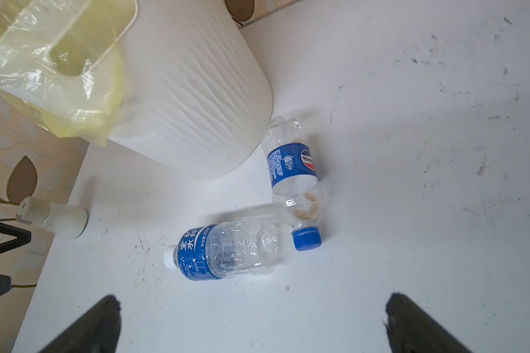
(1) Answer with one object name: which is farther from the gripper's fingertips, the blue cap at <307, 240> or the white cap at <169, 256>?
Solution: the white cap
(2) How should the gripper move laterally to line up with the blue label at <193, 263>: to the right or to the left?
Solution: left
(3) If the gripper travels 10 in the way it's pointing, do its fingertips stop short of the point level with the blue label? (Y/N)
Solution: N
